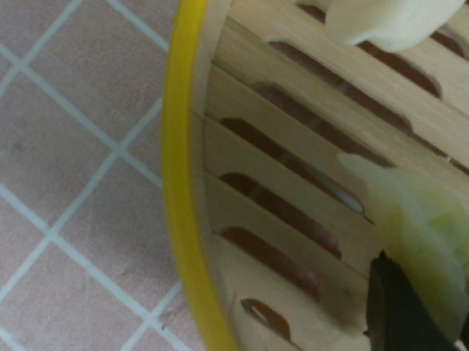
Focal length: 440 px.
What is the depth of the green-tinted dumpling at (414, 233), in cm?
11.2
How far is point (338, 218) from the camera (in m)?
0.129
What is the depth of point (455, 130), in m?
0.129
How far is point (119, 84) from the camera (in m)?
0.160
